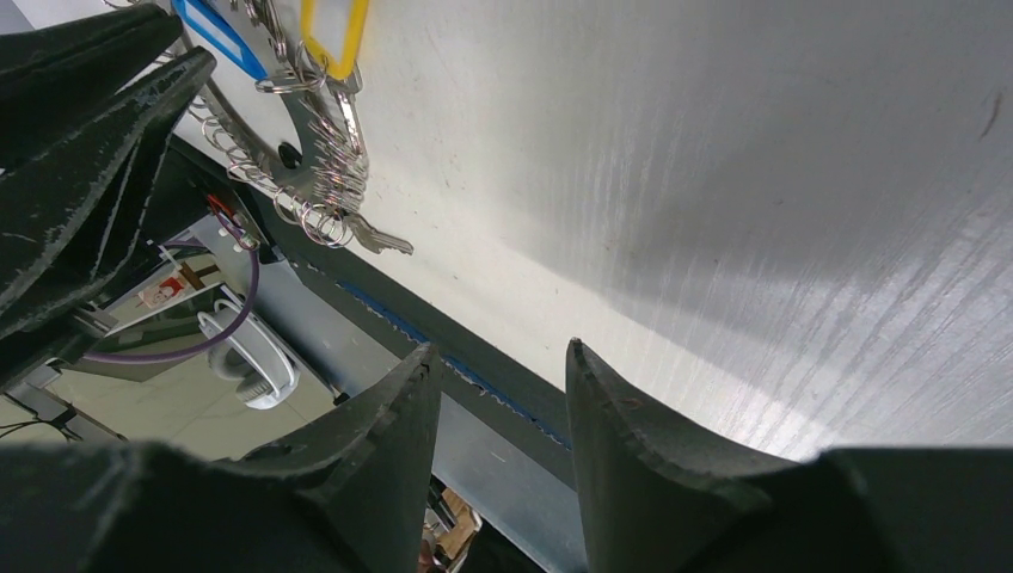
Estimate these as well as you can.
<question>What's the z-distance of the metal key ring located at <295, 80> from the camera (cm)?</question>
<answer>19.4 centimeters</answer>
